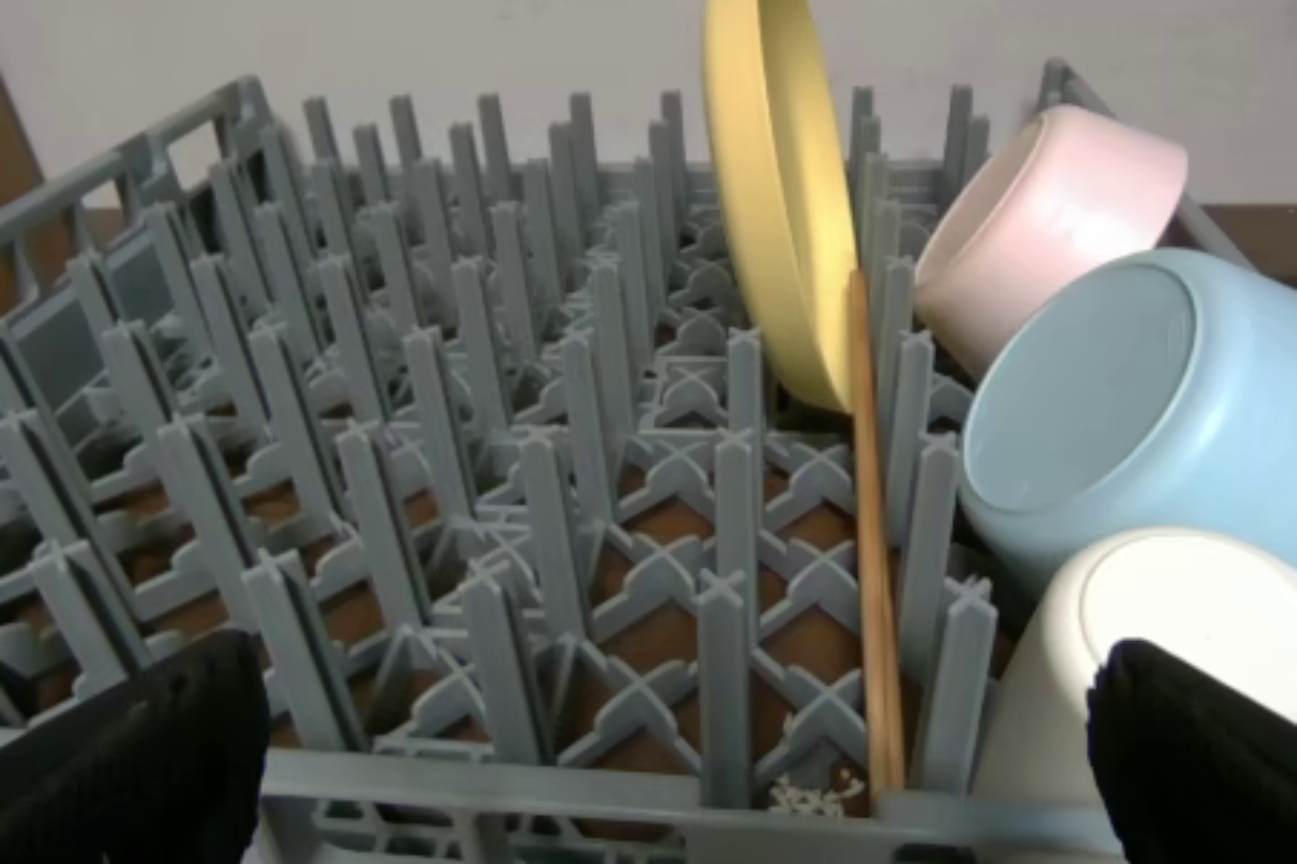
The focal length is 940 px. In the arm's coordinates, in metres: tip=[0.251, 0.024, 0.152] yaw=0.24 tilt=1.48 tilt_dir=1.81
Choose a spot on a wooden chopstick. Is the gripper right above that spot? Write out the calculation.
Wooden chopstick: at (870, 526)
Spot straight below the gripper: below the picture
Error right in the picture ≈ 0.054 m
Error up in the picture ≈ 0.155 m
Picture right, in the arm's axes = (cos(yaw), sin(yaw)) = (cos(0.24), sin(0.24)) = (0.971, 0.238)
Picture up, in the arm's axes = (-sin(yaw), cos(yaw)) = (-0.238, 0.971)
Move = error right × picture right + error up × picture up = 0.054 × (0.971, 0.238) + 0.155 × (-0.238, 0.971) = (0.016, 0.163) m
Target = tip + move = (0.251, 0.024) + (0.016, 0.163) = (0.267, 0.187) m
Length of the move = √(0.016² + 0.163²) = 0.164 m
Lined up (within 0.02 m)? 0.164 ≥ 0.02, so no
